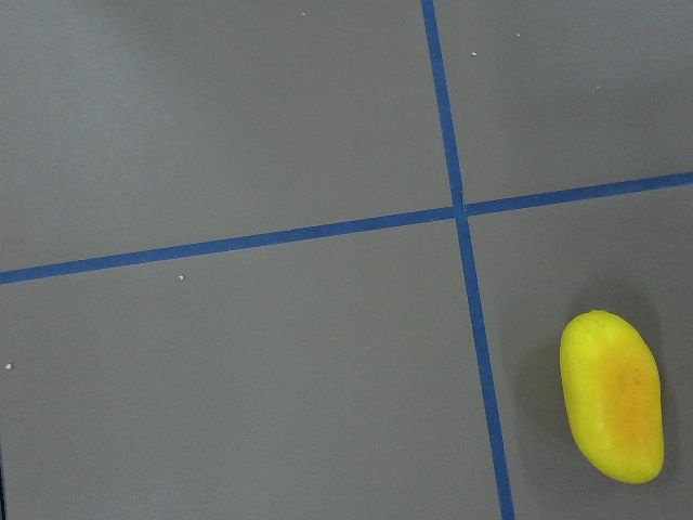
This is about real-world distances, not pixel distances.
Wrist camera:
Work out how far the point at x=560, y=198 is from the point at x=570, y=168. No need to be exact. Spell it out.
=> one inch
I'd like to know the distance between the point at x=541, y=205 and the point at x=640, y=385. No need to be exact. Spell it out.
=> six inches
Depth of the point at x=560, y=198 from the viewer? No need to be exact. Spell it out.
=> sixteen inches
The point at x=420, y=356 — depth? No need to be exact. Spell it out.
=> sixteen inches
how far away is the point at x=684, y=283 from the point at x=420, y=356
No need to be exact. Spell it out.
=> eight inches
